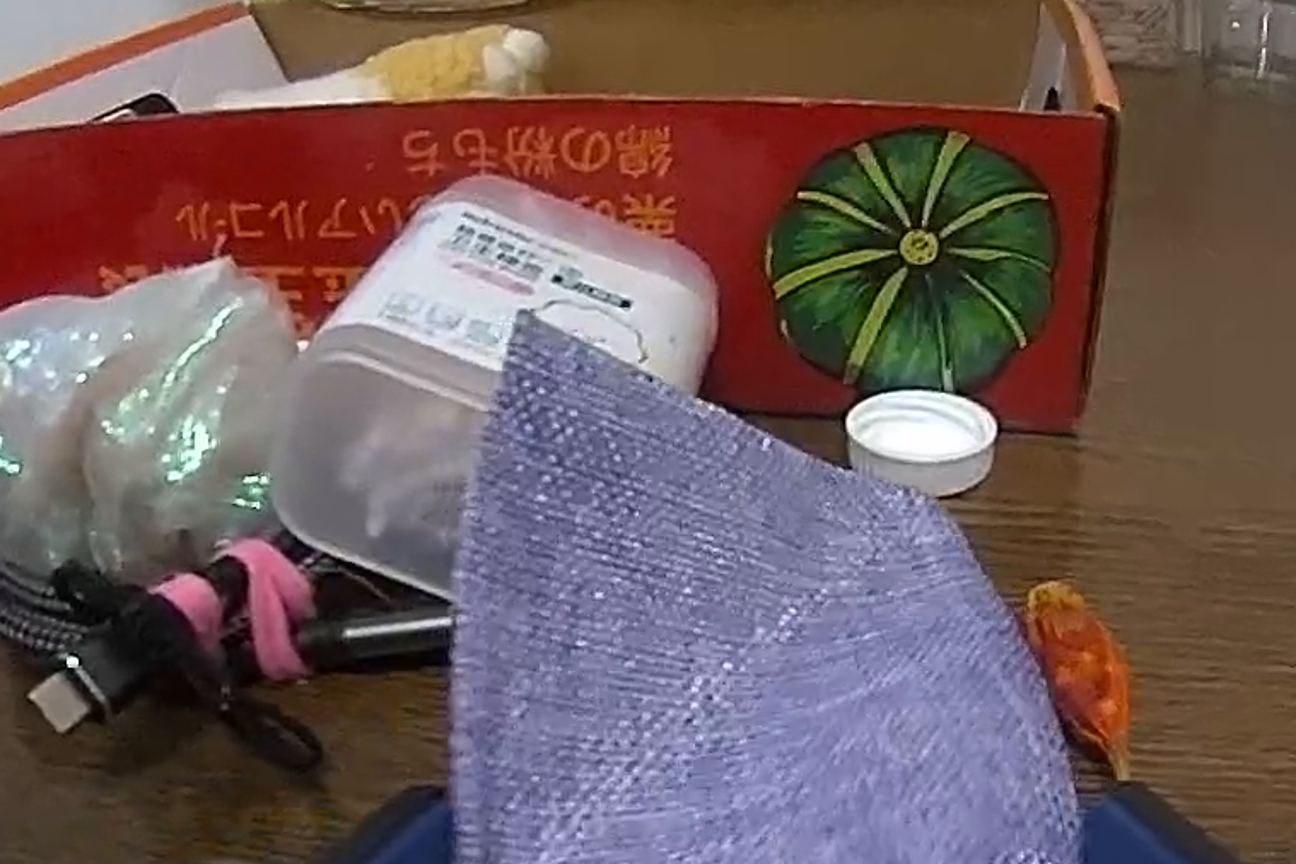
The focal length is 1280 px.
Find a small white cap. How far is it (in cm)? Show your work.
Location: (912, 437)
Edge pixels: (846, 429), (992, 453)
Apparent size = sqrt((992 - 846)^2 + (453 - 429)^2) = 148 px
Physical size: about 2.9 cm
Depth = focal length * physical size / apparent size = 1280 * 2.9 / 148 = 25.1 cm
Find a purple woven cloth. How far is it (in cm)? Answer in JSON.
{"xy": [779, 622], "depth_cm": 14.4}
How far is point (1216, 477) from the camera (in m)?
0.26
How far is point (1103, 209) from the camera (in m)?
0.24
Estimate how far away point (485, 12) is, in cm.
45.9
